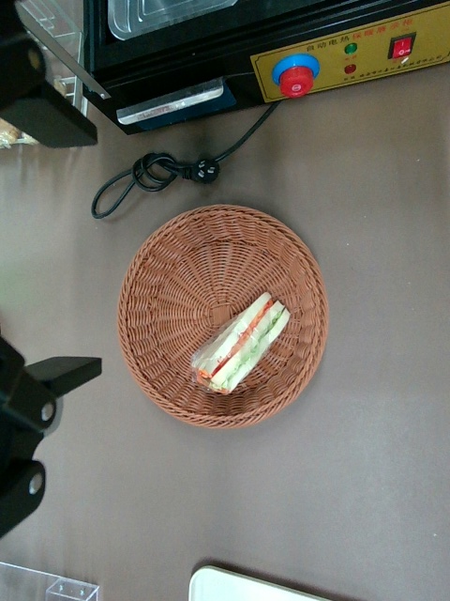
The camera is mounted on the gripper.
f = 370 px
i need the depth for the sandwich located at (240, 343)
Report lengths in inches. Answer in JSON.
{"result_in": 16.7}
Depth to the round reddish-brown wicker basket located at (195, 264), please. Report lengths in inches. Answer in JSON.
{"result_in": 21.1}
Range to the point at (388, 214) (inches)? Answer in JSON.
{"result_in": 18.5}
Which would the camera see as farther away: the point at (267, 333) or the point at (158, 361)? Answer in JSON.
{"result": "point at (158, 361)"}
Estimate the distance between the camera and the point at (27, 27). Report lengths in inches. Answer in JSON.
{"result_in": 14.8}
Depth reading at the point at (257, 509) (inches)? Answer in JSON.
{"result_in": 19.8}
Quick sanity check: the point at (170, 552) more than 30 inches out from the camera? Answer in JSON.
{"result": false}
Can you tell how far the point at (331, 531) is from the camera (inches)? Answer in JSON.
{"result_in": 18.6}
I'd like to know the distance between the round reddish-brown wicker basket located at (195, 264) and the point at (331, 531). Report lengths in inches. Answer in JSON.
{"result_in": 15.9}
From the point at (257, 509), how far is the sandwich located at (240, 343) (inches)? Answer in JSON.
{"result_in": 10.0}
